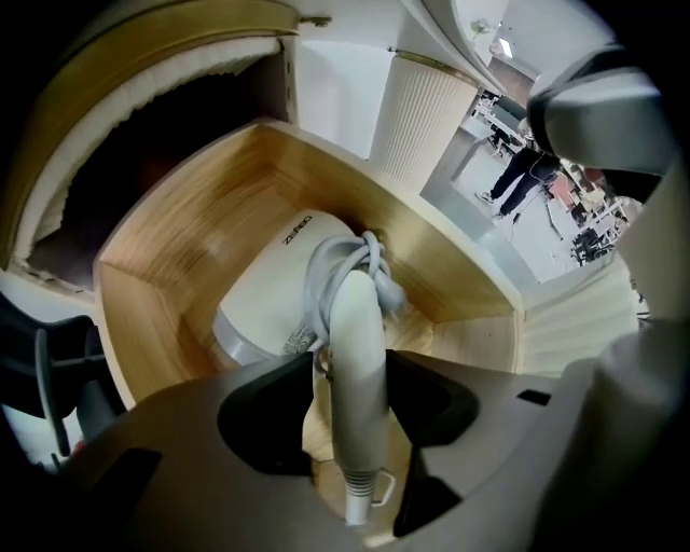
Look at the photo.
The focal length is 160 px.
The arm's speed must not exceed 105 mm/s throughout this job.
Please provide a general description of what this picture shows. A gripper is positioned at an open, light wooden drawer or box containing a white hair dryer with a coiled cord, while a person stands in a cluttered room in the background.
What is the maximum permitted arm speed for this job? 105 mm/s
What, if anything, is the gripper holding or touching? The handle of a white hair dryer
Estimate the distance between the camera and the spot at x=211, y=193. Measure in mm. 129
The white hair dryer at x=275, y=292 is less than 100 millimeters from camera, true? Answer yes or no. yes
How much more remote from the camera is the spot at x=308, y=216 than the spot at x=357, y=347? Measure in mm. 29
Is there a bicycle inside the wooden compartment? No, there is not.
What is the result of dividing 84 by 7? 12
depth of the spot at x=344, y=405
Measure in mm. 68
